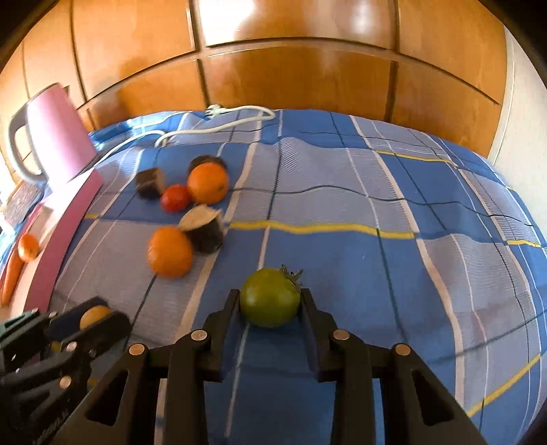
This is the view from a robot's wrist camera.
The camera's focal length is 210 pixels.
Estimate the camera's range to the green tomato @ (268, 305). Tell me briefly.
Estimated at 9.6cm.
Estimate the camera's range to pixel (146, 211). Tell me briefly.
Estimated at 19.3cm.
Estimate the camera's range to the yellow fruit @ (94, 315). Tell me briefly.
Estimated at 9.3cm.
